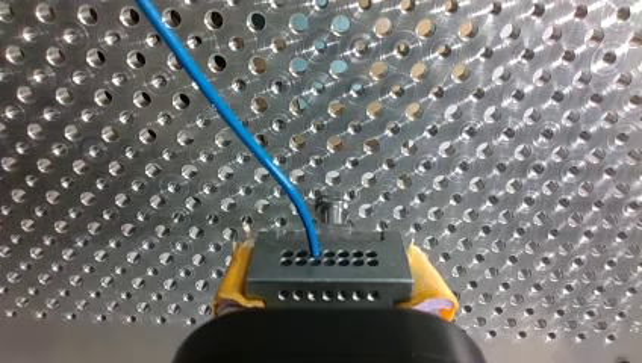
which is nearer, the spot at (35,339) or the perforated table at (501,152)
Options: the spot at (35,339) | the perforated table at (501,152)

the perforated table at (501,152)

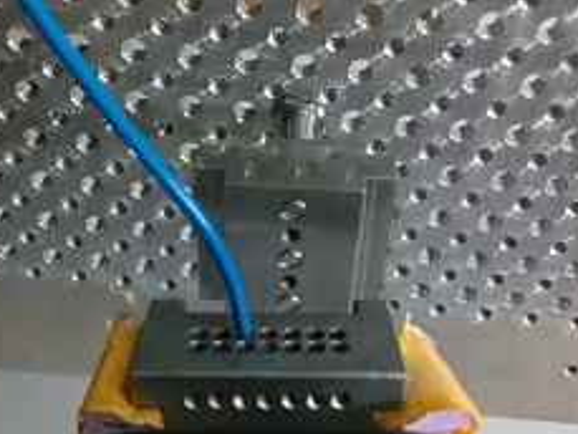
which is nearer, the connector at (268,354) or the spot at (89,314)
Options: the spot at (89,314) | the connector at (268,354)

the connector at (268,354)

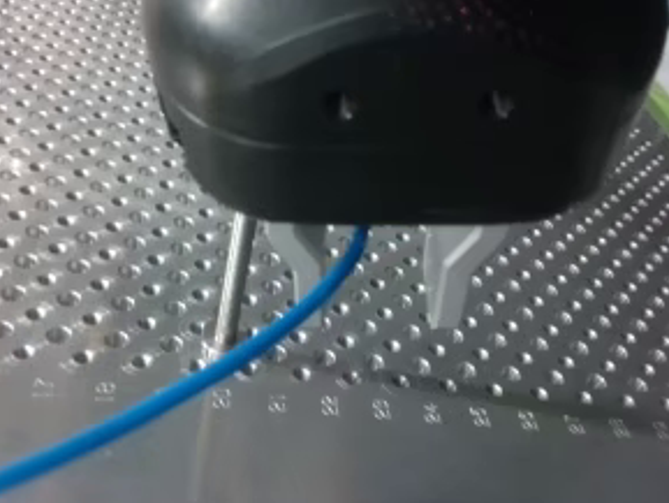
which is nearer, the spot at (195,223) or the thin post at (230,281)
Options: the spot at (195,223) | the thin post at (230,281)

the thin post at (230,281)

